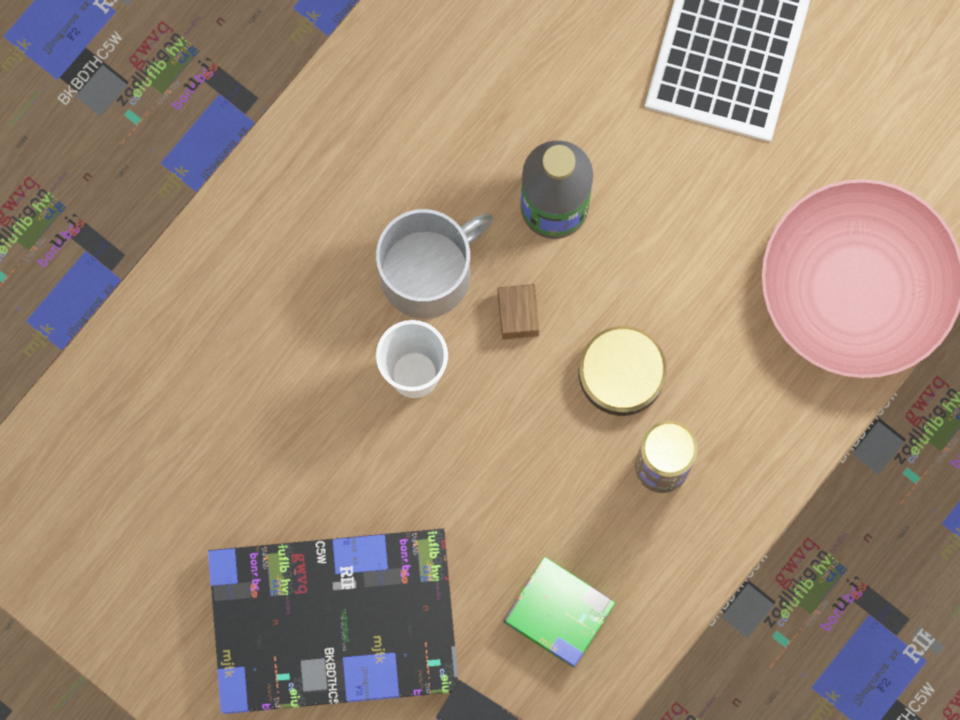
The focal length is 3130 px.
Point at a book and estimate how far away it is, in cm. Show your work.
Location: (333, 621)
Edges: (215, 632), (451, 610)
Apparent size = √((451 − 215)² + (632 − 610)²) = 237 px
Real size ≈ 22.8 cm
Distance = focal length × real size / apparent size = 3130 × 22.8 / 237 = 301.1 cm
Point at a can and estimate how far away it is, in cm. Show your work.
Location: (622, 370)
Edges: (623, 326), (623, 415)
Apparent size = 415 − 326 = 89 px
Real size ≈ 8.7 cm
Distance = focal length × real size / apparent size = 3130 × 8.7 / 89 = 306.0 cm
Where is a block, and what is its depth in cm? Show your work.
Location: (518, 311)
Edges: (515, 286), (521, 337)
Apparent size = √((521 − 515)² + (337 − 286)²) = 51 px
Real size ≈ 5.0 cm
Distance = focal length × real size / apparent size = 3130 × 5.0 / 51 = 306.9 cm
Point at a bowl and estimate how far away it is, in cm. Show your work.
Location: (862, 278)
Edges: (861, 180), (861, 377)
Apparent size = 377 − 180 = 197 px
Real size ≈ 19.3 cm
Distance = focal length × real size / apparent size = 3130 × 19.3 / 197 = 306.6 cm
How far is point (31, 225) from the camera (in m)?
3.89
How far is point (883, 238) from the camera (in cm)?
309.6
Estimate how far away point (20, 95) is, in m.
3.92
